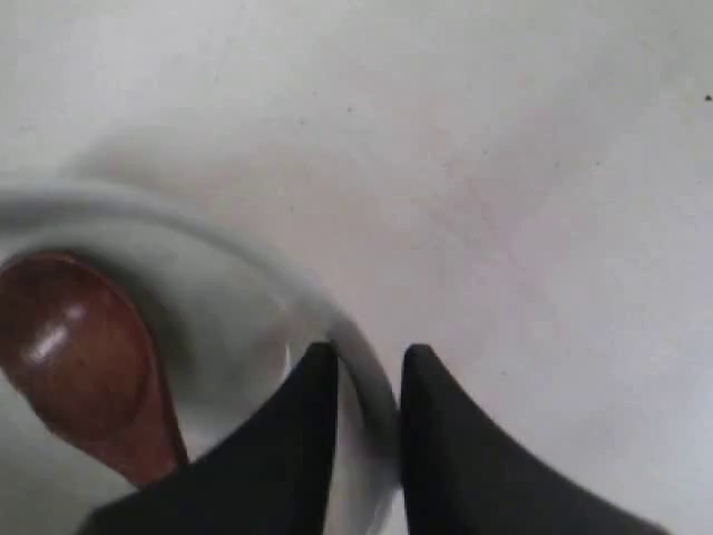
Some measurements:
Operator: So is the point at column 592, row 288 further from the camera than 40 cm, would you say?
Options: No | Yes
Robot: No
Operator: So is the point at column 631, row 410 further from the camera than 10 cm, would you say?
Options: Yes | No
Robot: Yes
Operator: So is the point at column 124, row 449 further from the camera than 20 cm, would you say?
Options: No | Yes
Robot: No
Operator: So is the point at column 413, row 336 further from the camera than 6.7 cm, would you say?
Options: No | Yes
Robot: Yes
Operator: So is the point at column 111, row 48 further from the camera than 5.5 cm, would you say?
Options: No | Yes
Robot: Yes
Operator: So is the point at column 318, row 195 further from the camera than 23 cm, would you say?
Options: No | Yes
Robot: No
